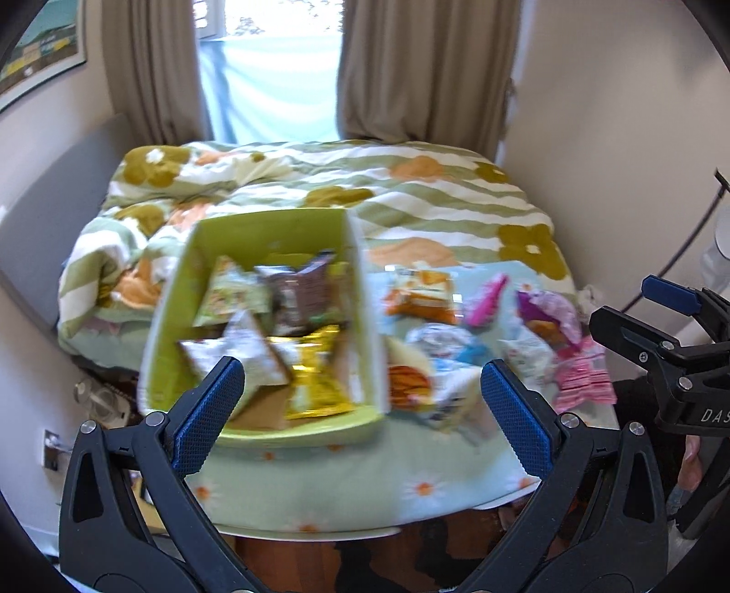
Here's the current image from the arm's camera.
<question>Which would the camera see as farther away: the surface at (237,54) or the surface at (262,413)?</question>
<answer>the surface at (237,54)</answer>
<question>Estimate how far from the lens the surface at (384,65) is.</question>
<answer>98.3 cm</answer>
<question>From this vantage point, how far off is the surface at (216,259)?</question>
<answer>41.8 cm</answer>
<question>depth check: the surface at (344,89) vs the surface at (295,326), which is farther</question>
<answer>the surface at (344,89)</answer>
